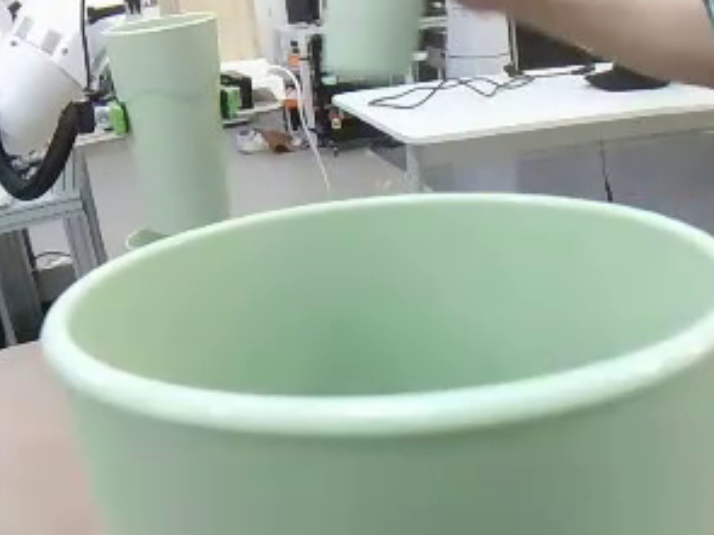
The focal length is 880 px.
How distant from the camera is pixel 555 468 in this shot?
6.7 cm

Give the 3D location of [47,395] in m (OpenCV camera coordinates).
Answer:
(-0.327, 0.130, 0.874)

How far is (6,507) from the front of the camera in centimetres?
69.4

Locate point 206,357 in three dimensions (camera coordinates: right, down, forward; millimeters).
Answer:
(-21, 12, 120)

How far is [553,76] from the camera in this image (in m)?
2.283

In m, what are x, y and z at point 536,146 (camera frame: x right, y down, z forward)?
(0.372, -0.257, 1.791)

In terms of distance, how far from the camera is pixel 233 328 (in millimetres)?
124

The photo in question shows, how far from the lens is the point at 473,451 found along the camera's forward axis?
0.065 meters

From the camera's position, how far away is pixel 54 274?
9.799ft

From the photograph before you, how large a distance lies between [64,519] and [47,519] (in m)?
0.016

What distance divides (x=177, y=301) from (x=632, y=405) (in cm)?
6.9

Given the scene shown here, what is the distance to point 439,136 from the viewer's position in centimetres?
174.6

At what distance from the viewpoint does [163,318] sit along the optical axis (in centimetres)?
11.5

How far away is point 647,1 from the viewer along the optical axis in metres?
0.683
